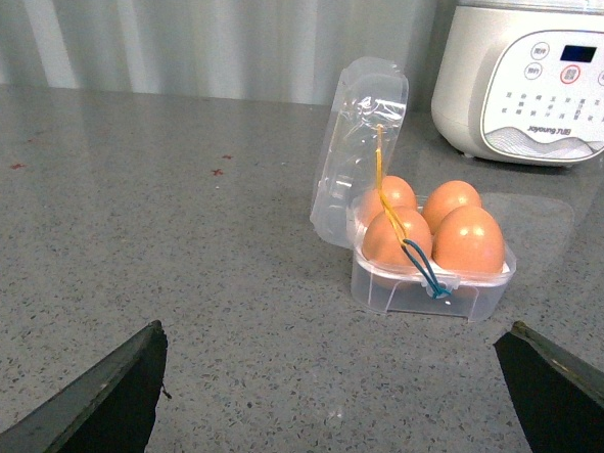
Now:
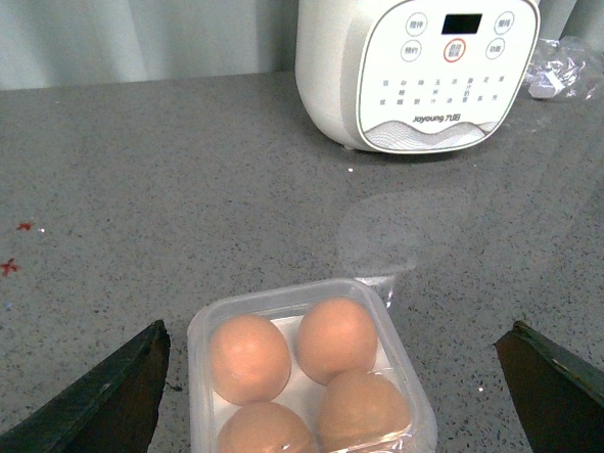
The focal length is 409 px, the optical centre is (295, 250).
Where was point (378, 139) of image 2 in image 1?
[496, 141]
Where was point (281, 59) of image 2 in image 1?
[418, 101]
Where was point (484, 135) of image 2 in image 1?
[592, 153]
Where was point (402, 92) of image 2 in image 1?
[521, 104]
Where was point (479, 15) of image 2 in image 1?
[594, 48]
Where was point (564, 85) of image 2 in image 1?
out of view
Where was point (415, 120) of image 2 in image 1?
[530, 129]
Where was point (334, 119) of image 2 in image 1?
[460, 125]
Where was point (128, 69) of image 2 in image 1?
[299, 93]
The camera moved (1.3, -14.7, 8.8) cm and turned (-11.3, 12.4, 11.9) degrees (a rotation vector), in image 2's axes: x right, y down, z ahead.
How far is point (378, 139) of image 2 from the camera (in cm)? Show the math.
Match in image 1: (496, 141)
Lens distortion: small
Corrected for the turn = (496, 141) rotated by (11.3, -12.4, -11.9) degrees = (373, 29)
Shift in y = 29 − 139 = -110 px
Pixels from centre = 29 − 250 = -221 px
Depth = (focal length × move down − pixels from centre × move ahead) / shift = (409 × (-14.7) − (-221) × 8.8) / (-110) = (-6012.3 − (-1944.8)) / (-110) = -4067.5 / (-110) = 37.0 cm
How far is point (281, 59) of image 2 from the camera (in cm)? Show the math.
Match in image 1: (418, 101)
Lens distortion: small
Corrected for the turn = (418, 101) rotated by (11.3, -12.4, -11.9) degrees = (290, -7)
Shift in y = -7 − 59 = -66 px
Pixels from centre = -7 − 250 = -257 px
Depth = (focal length × move down − pixels from centre × move ahead) / shift = (409 × (-14.7) − (-257) × 8.8) / (-66) = (-6012.3 − (-2261.6)) / (-66) = -3750.7 / (-66) = 56.8 cm
